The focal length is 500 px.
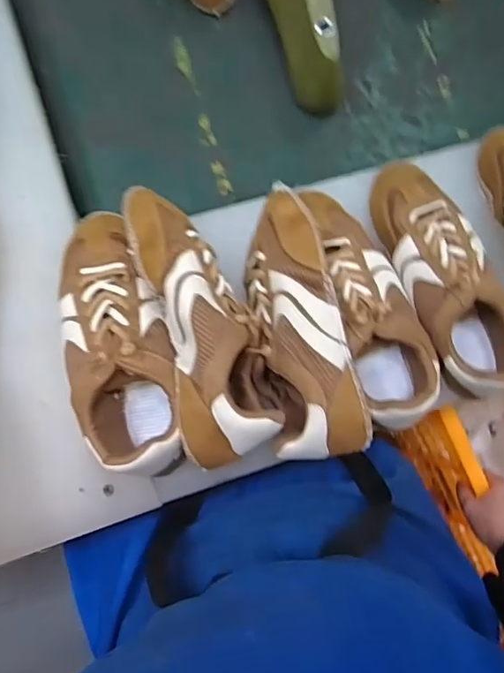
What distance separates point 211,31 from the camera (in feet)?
1.843

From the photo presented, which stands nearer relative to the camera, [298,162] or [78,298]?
[78,298]

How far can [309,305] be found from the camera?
39.5 cm

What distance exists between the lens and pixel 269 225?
42.2 centimetres

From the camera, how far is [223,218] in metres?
0.521

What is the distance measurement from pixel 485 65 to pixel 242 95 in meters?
0.288

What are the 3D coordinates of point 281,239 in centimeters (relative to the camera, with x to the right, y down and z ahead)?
(2.5, -7.7, 41.0)

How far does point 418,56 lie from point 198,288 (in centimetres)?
40.4

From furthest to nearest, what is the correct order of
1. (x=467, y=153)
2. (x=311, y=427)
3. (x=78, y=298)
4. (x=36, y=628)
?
(x=36, y=628) > (x=467, y=153) > (x=78, y=298) > (x=311, y=427)

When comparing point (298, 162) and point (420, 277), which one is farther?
point (298, 162)

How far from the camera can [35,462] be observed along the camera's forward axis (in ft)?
1.508

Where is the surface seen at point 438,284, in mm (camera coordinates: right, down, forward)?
(160, -44, 416)

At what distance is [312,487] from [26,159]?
407 mm

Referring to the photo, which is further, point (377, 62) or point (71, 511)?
point (377, 62)

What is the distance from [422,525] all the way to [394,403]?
0.132 metres

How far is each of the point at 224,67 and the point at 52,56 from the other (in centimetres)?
17.3

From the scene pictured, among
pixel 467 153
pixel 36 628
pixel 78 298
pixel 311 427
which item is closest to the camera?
pixel 311 427

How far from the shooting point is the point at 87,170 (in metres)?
0.536

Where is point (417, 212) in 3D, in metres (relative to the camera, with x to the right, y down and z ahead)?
(0.147, -0.109, 0.436)

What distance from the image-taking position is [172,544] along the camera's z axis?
0.439 meters

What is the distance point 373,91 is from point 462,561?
0.498 meters

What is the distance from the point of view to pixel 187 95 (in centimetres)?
55.1

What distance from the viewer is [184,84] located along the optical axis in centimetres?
55.3
